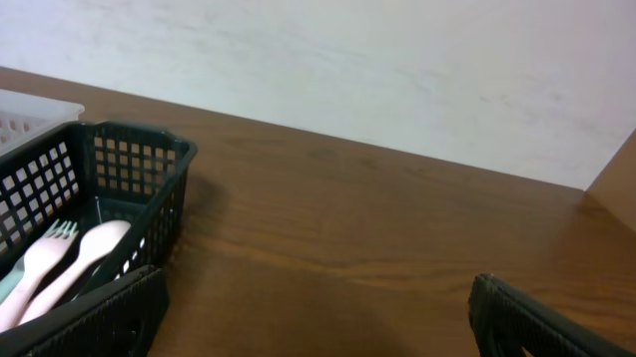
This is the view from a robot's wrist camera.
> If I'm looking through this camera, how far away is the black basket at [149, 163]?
13.3 in.
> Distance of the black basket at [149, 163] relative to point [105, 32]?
14.1 in.
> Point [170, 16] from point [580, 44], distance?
25.8 in.
